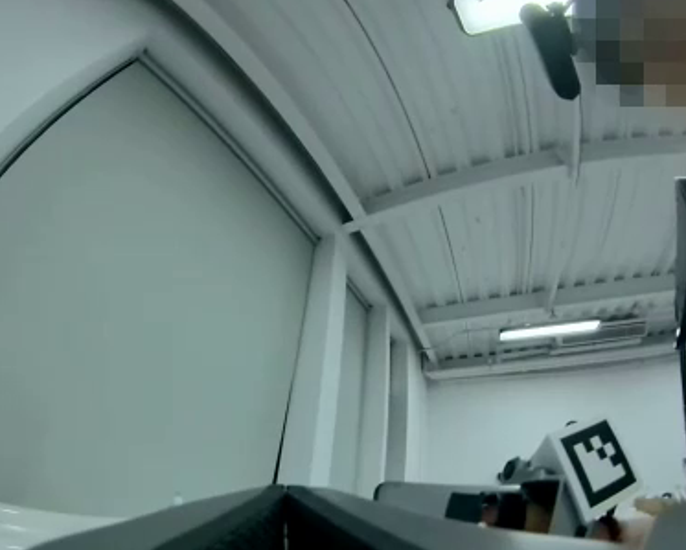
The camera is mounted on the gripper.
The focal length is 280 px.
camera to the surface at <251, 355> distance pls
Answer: Its depth is about 120.0 cm.
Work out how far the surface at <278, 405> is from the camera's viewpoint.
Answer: Approximately 128.0 cm.
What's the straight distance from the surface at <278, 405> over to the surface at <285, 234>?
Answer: approx 102.3 cm
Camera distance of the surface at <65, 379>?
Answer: It's 48.7 cm away.
